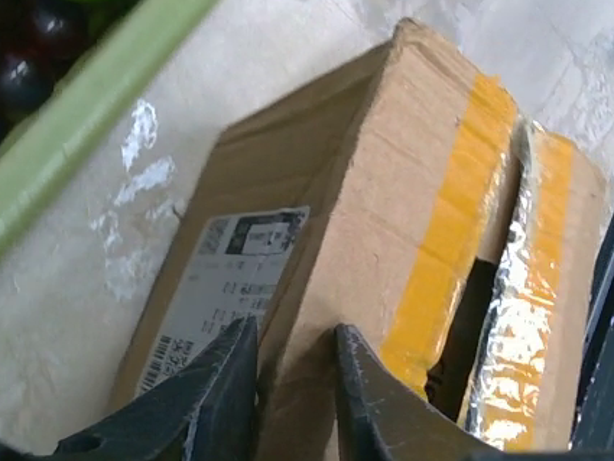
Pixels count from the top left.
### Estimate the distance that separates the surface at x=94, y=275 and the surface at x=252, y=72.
The distance is about 0.131 m.

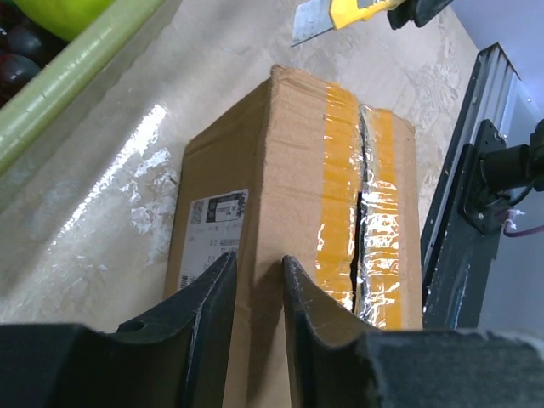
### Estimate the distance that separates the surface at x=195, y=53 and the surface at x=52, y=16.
The distance is about 0.161 m.

